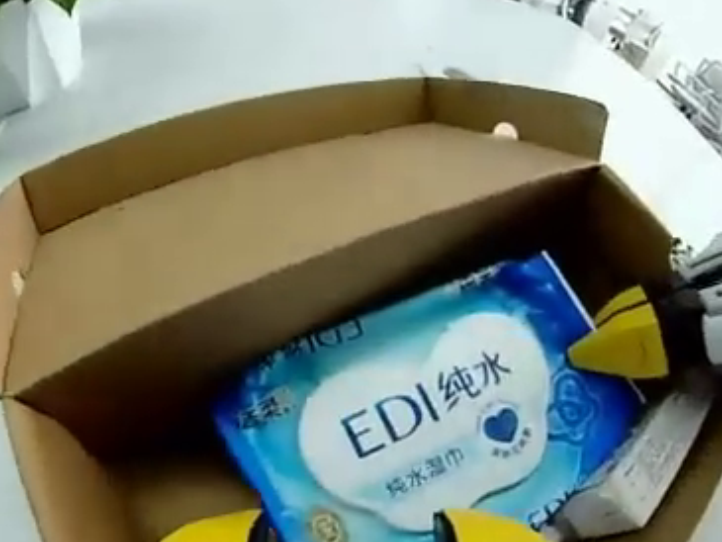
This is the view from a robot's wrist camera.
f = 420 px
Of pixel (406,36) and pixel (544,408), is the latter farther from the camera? no
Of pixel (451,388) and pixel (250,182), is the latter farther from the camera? yes
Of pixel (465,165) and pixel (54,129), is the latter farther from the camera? yes
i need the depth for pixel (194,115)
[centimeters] 22
